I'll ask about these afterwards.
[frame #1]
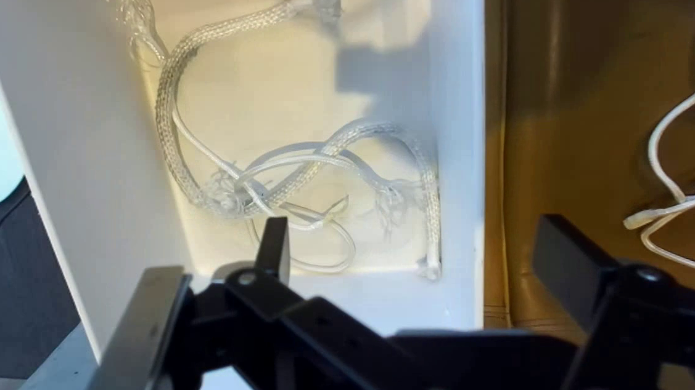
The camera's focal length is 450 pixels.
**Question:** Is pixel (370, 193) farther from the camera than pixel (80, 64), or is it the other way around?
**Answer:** pixel (370, 193)

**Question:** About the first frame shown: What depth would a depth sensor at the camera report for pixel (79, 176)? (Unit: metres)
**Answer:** 0.338

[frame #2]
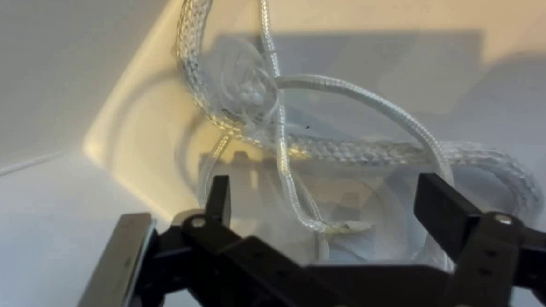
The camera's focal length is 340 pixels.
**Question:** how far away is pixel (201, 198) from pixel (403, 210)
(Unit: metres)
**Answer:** 0.131

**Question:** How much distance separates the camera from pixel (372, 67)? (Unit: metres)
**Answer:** 0.204

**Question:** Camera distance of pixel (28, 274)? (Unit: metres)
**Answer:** 0.142

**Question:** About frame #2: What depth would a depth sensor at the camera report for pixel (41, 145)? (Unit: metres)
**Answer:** 0.191

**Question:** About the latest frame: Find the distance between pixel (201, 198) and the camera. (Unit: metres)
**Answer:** 0.226

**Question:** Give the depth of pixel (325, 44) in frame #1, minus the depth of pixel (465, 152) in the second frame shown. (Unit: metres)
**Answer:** 0.191

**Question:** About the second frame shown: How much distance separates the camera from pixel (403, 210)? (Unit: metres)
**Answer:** 0.222

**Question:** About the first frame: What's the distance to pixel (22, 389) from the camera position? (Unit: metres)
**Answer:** 0.699

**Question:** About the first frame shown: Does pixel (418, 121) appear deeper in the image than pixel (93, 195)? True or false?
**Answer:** true

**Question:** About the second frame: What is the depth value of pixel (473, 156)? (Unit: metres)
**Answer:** 0.199

